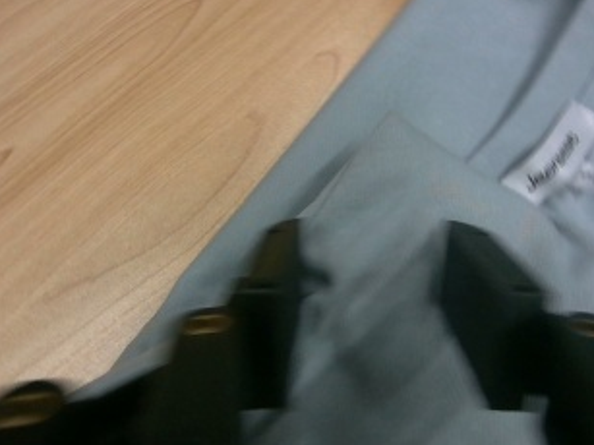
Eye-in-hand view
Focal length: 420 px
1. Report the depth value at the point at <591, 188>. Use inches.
5.2 in.
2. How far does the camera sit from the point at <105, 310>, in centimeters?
14.4 cm.
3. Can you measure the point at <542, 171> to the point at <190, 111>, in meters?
0.131 m.
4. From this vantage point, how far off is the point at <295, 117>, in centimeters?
16.3 cm.
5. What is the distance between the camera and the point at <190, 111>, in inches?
6.6 in.
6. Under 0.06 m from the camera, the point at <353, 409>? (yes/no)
No.
